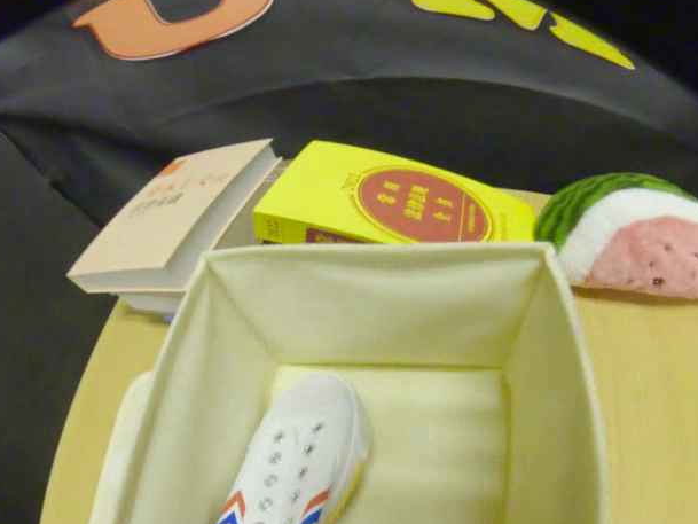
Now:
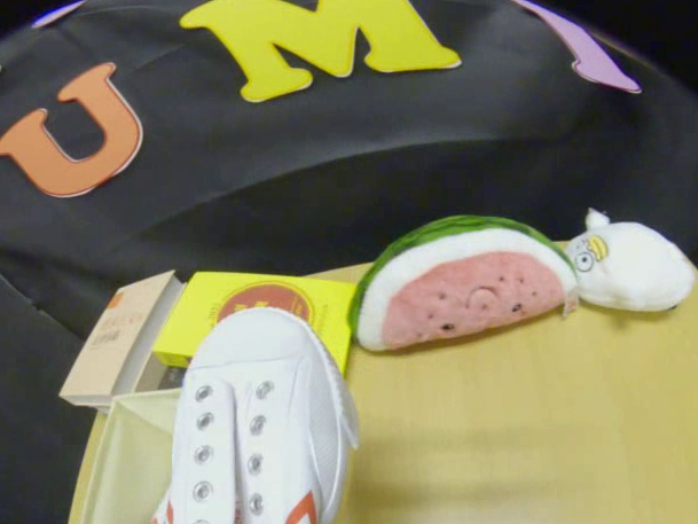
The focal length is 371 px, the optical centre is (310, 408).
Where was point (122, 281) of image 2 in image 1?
[180, 152]
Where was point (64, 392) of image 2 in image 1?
[78, 271]
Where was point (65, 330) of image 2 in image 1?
[84, 222]
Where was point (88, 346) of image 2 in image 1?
[125, 214]
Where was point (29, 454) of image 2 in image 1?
[11, 374]
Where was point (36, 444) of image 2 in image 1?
[22, 361]
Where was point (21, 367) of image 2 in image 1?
[18, 262]
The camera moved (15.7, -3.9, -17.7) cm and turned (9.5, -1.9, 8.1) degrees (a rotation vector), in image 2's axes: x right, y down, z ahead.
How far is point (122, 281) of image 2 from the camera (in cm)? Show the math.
Match in image 1: (180, 152)
Lens distortion: too large to triangulate
Depth by eye ≈ 70.9 cm
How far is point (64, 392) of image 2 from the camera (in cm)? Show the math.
Match in image 1: (78, 271)
Lens distortion: too large to triangulate
Depth by eye ≈ 52.3 cm
